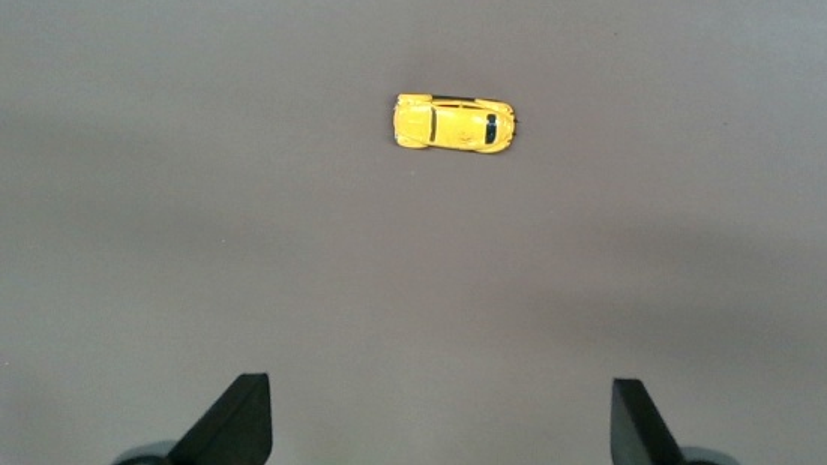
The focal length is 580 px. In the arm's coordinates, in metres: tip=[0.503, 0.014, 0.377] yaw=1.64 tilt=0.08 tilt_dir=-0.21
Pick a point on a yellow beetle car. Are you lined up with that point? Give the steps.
Yellow beetle car: pixel (428, 120)
Going straight down, the gripper lands at: (477, 165)
Error right in the picture ~ -0.041 m
Error up in the picture ~ 0.044 m
Picture right, in the arm's axes = (cos(yaw), sin(yaw)) = (cos(1.64), sin(1.64)) = (-0.069, 0.998)
Picture up, in the arm's axes = (-sin(yaw), cos(yaw)) = (-0.998, -0.069)
Move = error right * picture right + error up * picture up = -0.041 * (-0.069, 0.998) + 0.044 * (-0.998, -0.069) = (-0.041, -0.044) m
Target = tip + move = (0.503, 0.014) + (-0.041, -0.044) = (0.462, -0.030) m
Length of the move = sqrt((-0.041)**2 + (-0.044)**2) = 0.060 m
Lined up (within 0.02 m)? 0.060 >= 0.02, so no
